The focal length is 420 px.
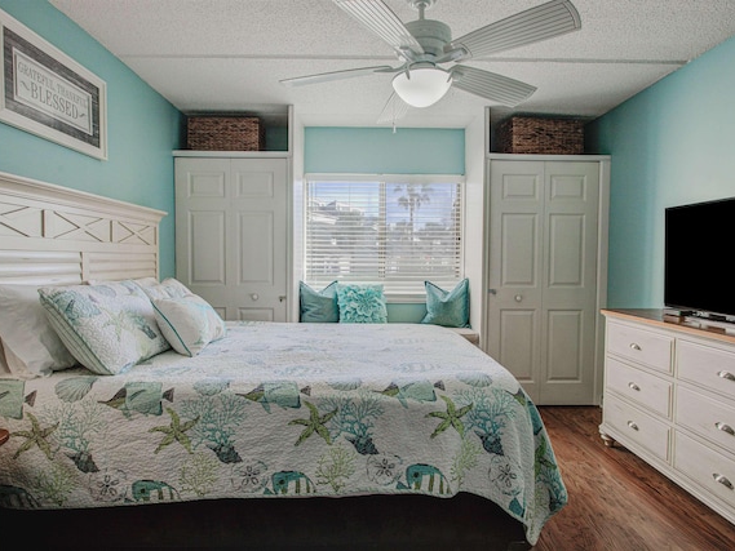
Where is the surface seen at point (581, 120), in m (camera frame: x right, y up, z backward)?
(1.94, 1.41, -3.80)

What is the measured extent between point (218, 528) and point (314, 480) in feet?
1.36

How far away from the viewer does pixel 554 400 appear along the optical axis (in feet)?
11.6

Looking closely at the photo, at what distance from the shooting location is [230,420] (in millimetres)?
1535

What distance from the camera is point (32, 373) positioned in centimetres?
158

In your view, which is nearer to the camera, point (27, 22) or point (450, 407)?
point (450, 407)

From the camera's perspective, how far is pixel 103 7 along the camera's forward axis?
2.12 metres

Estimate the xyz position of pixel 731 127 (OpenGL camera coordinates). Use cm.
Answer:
(206, 84, -237)

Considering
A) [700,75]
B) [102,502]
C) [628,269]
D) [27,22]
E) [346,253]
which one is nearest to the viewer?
[102,502]

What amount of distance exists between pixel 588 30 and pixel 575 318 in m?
2.18

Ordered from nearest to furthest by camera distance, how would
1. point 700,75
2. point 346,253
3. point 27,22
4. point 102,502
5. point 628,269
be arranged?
point 102,502
point 27,22
point 700,75
point 628,269
point 346,253

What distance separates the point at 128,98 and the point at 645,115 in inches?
143

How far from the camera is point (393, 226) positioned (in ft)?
13.3

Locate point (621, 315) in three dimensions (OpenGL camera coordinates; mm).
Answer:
(1558, -245, -2564)

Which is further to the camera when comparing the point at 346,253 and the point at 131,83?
the point at 346,253

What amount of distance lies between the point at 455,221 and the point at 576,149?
119 centimetres

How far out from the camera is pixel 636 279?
10.4 ft

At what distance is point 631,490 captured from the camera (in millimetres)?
2224

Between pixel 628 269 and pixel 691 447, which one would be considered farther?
pixel 628 269

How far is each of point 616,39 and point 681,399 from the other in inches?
78.2

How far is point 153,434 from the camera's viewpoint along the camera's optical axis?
1506 mm

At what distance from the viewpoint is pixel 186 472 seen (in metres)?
1.50

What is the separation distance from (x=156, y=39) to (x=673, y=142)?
3.32 meters
